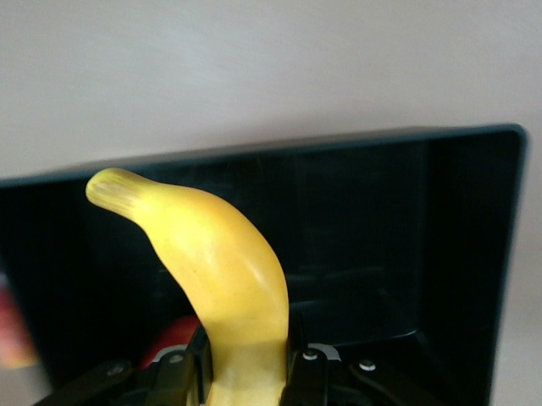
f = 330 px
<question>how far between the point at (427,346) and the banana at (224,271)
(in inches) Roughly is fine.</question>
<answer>11</answer>
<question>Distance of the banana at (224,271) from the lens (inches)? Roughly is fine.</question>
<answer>5</answer>
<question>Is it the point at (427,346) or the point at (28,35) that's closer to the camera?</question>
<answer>point at (28,35)</answer>
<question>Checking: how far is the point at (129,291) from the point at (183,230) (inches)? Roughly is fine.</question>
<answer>8</answer>
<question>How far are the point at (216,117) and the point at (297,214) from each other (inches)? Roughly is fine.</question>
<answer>4</answer>
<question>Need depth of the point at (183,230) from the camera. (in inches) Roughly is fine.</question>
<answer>5</answer>
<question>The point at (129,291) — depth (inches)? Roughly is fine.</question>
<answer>12</answer>
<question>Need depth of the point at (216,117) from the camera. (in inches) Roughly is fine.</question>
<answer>10</answer>
